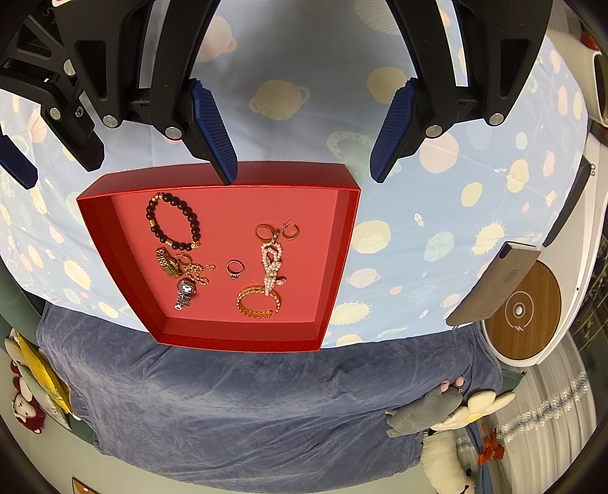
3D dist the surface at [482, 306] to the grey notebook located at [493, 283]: 73 mm
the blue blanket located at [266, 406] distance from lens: 665 mm
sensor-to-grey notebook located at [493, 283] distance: 311 mm
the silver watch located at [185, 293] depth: 268 mm
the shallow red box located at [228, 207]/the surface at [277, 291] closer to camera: the shallow red box located at [228, 207]
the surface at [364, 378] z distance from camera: 716 mm
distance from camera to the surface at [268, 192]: 205 mm
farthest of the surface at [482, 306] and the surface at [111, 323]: the surface at [111, 323]
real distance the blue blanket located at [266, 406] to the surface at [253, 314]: 608 mm
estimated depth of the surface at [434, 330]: 418 mm
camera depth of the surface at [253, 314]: 305 mm
